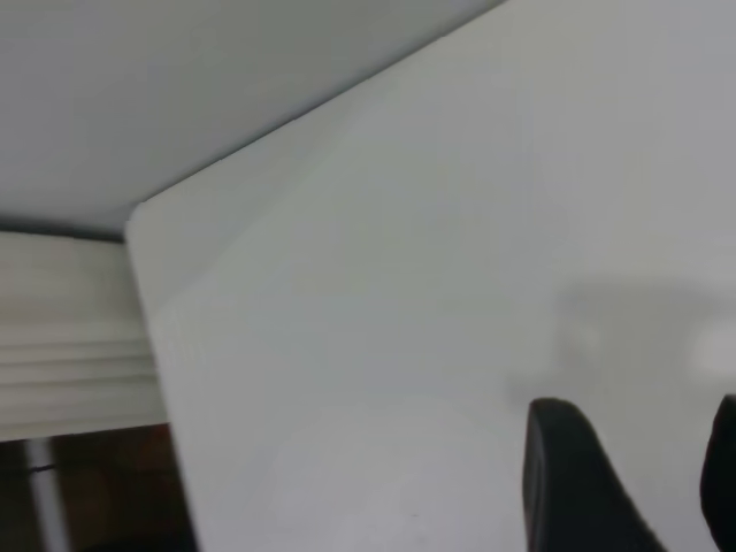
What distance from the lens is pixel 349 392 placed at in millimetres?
644

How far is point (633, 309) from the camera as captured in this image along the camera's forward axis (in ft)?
1.801

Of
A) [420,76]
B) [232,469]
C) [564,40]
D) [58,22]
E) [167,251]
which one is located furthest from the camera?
[167,251]

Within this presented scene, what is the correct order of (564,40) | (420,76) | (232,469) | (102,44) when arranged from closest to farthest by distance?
1. (102,44)
2. (564,40)
3. (420,76)
4. (232,469)

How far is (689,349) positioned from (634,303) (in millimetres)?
51

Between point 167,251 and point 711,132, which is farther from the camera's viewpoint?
point 167,251

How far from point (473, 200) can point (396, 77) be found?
0.140 meters

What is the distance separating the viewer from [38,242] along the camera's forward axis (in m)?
0.776

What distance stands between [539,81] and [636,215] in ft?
0.457

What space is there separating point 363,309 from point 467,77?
22.5 centimetres

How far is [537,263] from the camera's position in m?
0.581

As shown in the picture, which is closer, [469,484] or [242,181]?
[469,484]

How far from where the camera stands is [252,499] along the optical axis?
67.7cm

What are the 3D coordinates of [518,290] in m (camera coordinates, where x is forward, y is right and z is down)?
(0.586, 0.118, 0.005)

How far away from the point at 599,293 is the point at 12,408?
60.1cm

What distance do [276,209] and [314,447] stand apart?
231 millimetres

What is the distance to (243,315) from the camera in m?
0.698

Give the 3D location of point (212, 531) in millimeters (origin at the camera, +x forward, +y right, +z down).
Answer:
(692, -159, 242)

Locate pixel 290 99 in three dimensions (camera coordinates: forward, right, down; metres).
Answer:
(0.656, -0.079, -0.172)

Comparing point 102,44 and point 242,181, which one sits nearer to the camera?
point 102,44

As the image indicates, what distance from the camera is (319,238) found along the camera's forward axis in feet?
2.192

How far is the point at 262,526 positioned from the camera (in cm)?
66.9

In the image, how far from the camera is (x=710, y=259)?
1.736 feet
